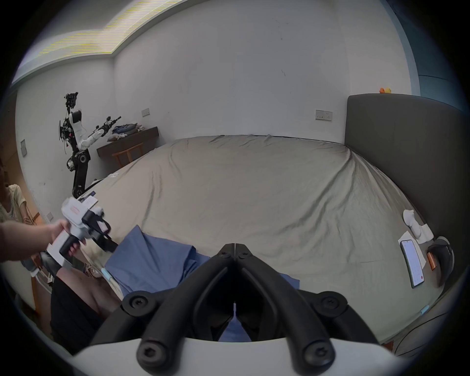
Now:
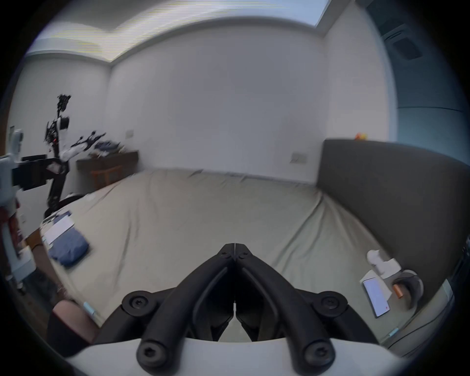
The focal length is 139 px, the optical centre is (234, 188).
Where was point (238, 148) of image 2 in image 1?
[258, 108]
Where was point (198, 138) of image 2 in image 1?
[216, 104]
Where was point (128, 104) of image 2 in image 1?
[139, 86]
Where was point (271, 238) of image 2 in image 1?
[302, 189]
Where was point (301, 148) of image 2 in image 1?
[325, 105]
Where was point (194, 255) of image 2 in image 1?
[220, 209]
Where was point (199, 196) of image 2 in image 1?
[223, 156]
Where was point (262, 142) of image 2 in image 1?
[283, 100]
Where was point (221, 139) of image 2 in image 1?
[240, 101]
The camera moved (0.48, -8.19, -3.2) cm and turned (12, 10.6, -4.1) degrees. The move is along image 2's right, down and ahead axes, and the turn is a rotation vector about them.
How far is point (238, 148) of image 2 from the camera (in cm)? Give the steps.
Same point in image 1: (258, 108)
Lens distortion: too large to triangulate
Depth by eye ≈ 140.3 cm
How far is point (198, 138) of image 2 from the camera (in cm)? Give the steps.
Same point in image 1: (216, 104)
Lens distortion: too large to triangulate
Depth by eye ≈ 142.3 cm
